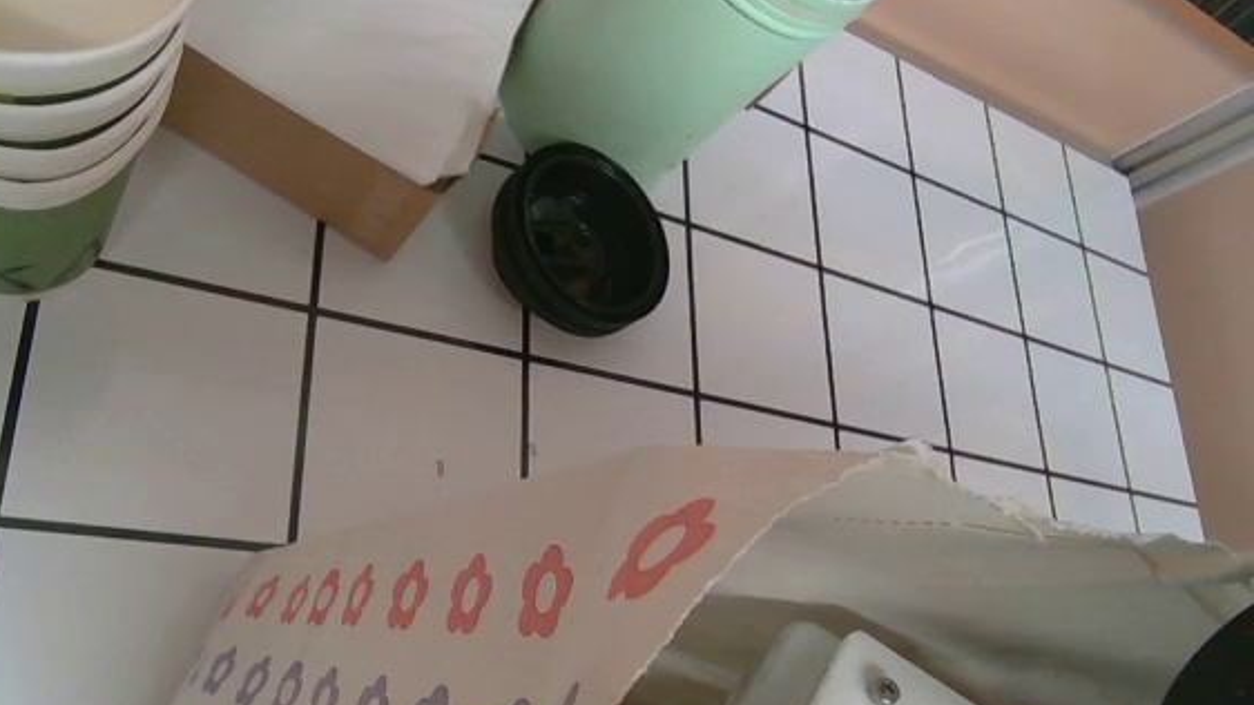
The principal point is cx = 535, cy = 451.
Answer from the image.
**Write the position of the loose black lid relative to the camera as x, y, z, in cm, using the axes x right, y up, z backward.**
(2.1, 10.1, -42.3)

